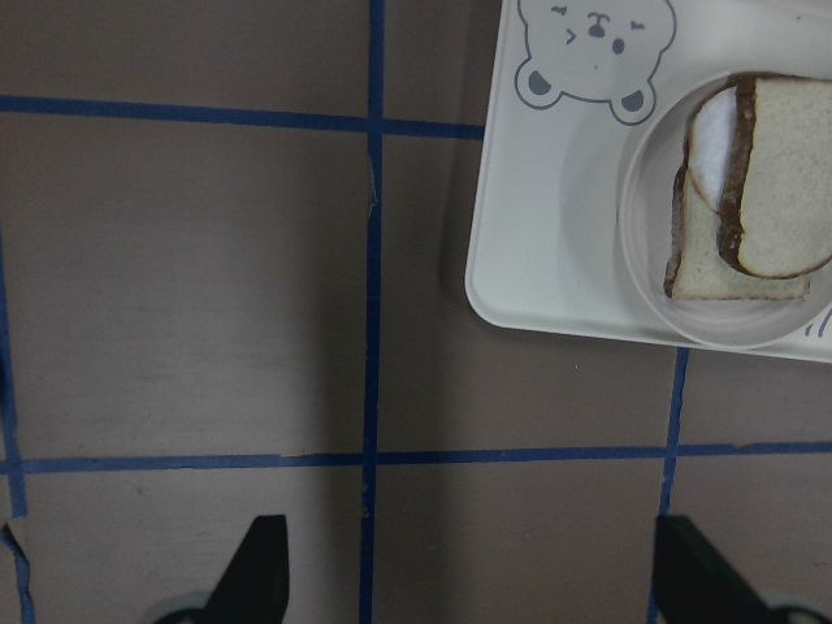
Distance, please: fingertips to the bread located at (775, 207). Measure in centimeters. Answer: 36.0 centimetres
